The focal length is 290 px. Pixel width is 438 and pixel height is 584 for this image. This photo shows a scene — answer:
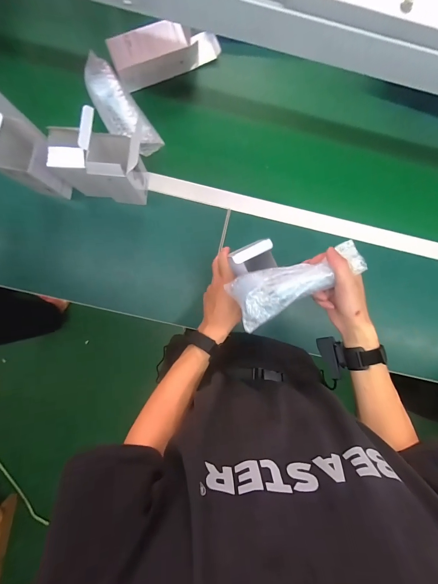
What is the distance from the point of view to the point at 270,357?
0.510 m

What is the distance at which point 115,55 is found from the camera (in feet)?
1.988

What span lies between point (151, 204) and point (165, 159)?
0.121 m

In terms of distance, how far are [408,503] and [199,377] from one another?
269mm

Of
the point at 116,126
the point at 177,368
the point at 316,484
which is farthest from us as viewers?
the point at 116,126

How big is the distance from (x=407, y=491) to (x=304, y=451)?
8.8cm

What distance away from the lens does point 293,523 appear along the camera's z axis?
8.40 inches

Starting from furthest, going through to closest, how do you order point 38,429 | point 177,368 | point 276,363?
1. point 38,429
2. point 276,363
3. point 177,368

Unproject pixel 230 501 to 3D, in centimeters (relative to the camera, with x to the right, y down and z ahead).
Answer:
(0.9, 17.1, 23.4)

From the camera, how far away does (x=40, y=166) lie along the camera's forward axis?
53.5cm

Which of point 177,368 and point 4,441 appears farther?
point 4,441

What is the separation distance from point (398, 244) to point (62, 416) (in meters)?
2.004

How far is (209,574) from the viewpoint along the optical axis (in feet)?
0.584

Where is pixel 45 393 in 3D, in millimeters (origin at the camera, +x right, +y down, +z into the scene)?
(-1020, 597, 1685)

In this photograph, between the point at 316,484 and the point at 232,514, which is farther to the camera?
the point at 316,484

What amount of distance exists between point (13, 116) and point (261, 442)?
2.092 feet

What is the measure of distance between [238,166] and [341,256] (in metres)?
0.405

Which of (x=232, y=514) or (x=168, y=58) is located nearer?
(x=232, y=514)

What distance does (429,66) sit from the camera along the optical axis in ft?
0.940

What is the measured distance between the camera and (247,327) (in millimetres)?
412

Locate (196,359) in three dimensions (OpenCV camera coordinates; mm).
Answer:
(-33, 101, 428)

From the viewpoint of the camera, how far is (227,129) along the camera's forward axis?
68.1 centimetres

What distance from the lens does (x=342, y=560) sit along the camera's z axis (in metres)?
0.189
